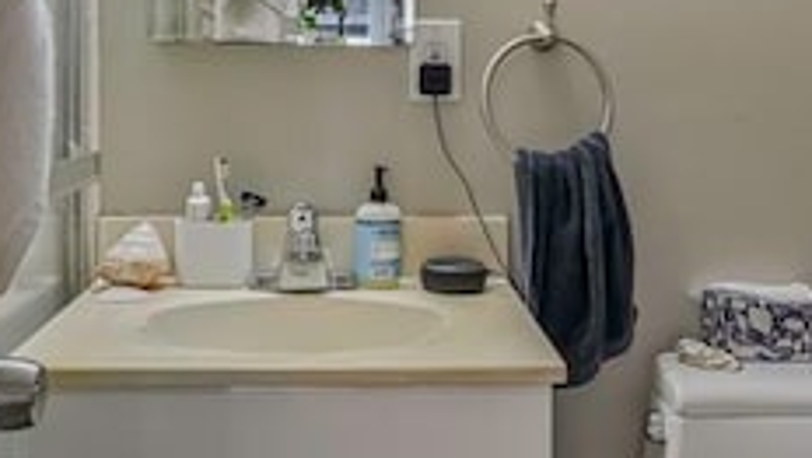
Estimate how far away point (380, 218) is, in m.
1.558
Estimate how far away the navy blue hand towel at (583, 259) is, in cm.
149.6
